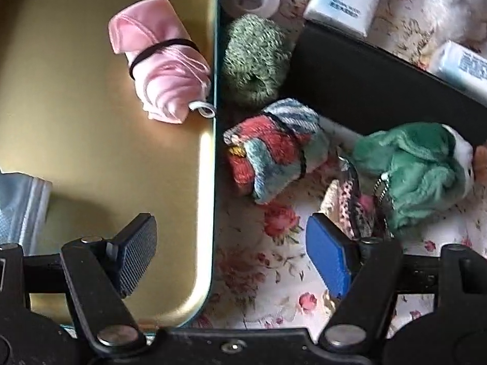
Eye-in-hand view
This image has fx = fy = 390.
- How wide is the red-and-teal rolled cloth @ x=275, y=150, for grasping purposes?
1. 31 mm 2. 67 mm
- 2
- Can I get the width of the green knitted roll?
1. 91 mm 2. 45 mm
- 2
- Of the small white box and the green plush toy, which one is farther from the camera?
1. the green plush toy 2. the small white box
- 2
- How wide is the pink rolled cloth @ x=159, y=64 from the gripper's point of view?
1. 183 mm 2. 24 mm 3. 93 mm 4. 47 mm
- 4
- Please give distance of the white plush @ x=460, y=4 from the pink rolled cloth @ x=159, y=64.
1. 154 mm 2. 249 mm
- 2
- Calculate the distance from the red-and-teal rolled cloth @ x=275, y=150 to the green knitted roll @ x=255, y=57.
1. 65 mm 2. 129 mm 3. 33 mm
- 1
